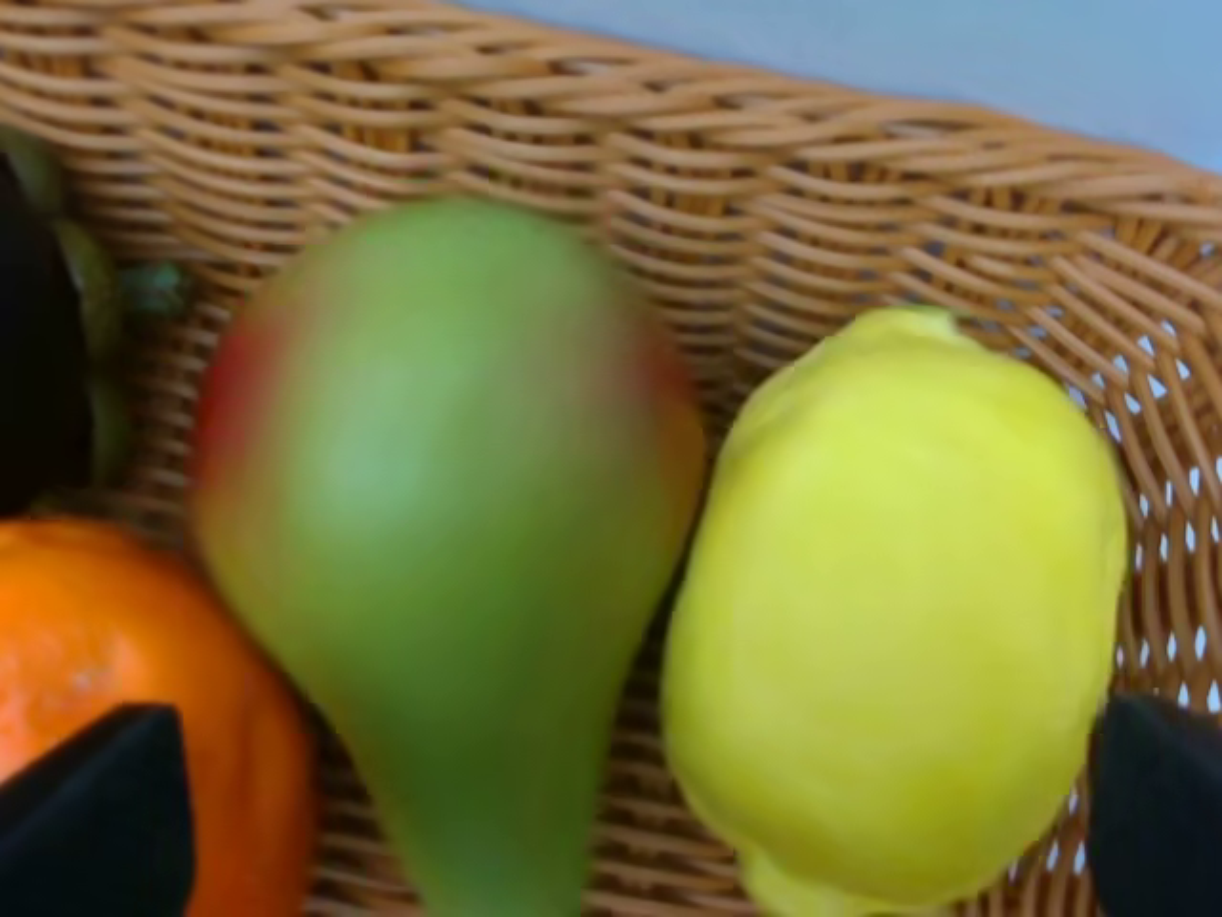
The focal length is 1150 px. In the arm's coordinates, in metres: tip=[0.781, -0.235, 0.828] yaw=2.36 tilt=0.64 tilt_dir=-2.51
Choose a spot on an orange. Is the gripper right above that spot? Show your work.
Orange: pixel (107, 621)
Where the gripper would land: (607, 760)
Offset right in the picture ≈ -0.064 m
Offset up in the picture ≈ 0.017 m
Picture right, in the arm's axes = (cos(yaw), sin(yaw)) = (cos(2.36), sin(2.36)) = (-0.710, 0.704)
Picture up, in the arm's axes = (-sin(yaw), cos(yaw)) = (-0.704, -0.710)
Move = offset right × picture right + offset up × picture up = -0.064 × (-0.710, 0.704) + 0.017 × (-0.704, -0.710) = (0.033, -0.057) m
Target = tip + move = (0.781, -0.235) + (0.033, -0.057) = (0.814, -0.292) m
Distance to move = √(0.033² + (-0.057)²) = 0.066 m
Lined up (within 0.02 m)? 0.066 ≥ 0.02, so no
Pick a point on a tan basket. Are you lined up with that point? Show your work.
Tan basket: pixel (774, 205)
Where the gripper would land: (607, 760)
Offset right in the picture ≈ 0.024 m
Offset up in the picture ≈ 0.079 m
Picture right, in the arm's axes = (cos(yaw), sin(yaw)) = (cos(2.36), sin(2.36)) = (-0.710, 0.704)
Picture up, in the arm's axes = (-sin(yaw), cos(yaw)) = (-0.704, -0.710)
Move = offset right × picture right + offset up × picture up = 0.024 × (-0.710, 0.704) + 0.079 × (-0.704, -0.710) = (-0.073, -0.039) m
Target = tip + move = (0.781, -0.235) + (-0.073, -0.039) = (0.708, -0.274) m
Distance to move = √((-0.073)² + (-0.039)²) = 0.083 m
Lined up (within 0.02 m)? 0.083 ≥ 0.02, so no
